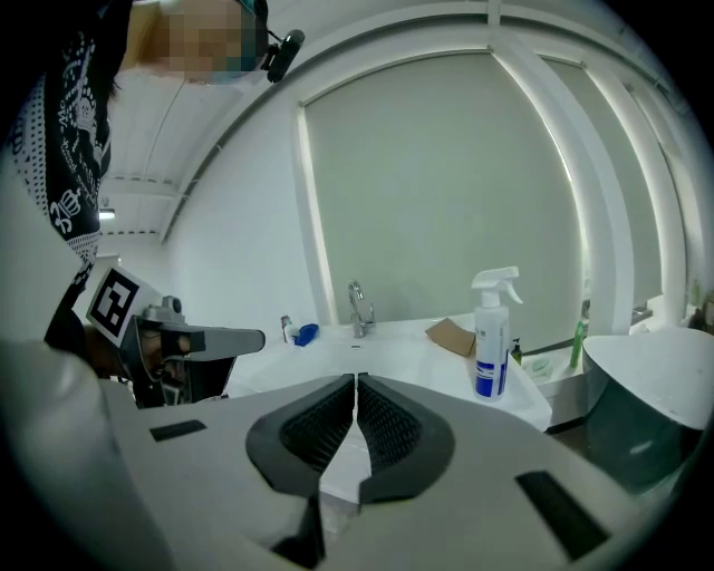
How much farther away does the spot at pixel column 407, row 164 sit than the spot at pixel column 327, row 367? About 17.7 centimetres.
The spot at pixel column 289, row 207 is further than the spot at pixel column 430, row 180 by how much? About 12.9 centimetres.
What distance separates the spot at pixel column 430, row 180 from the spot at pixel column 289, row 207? About 78.9 centimetres.
